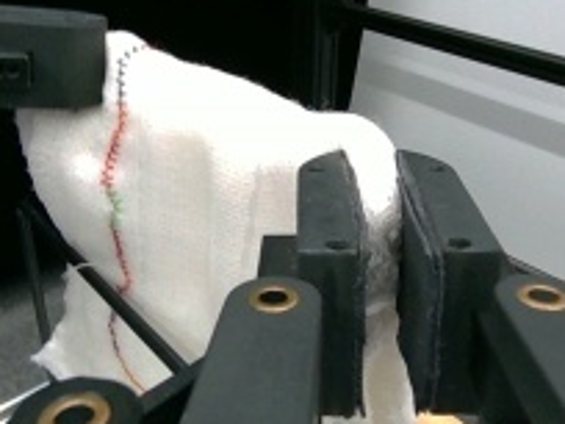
nearer item, the surface at (319, 311) vs the towel at (203, 217)	the surface at (319, 311)
the surface at (458, 65) depth (from camera)	141.6 cm
distance camera to the surface at (167, 134)	16.3 cm
the towel at (203, 217) to the surface at (184, 184) dist	1.1 cm
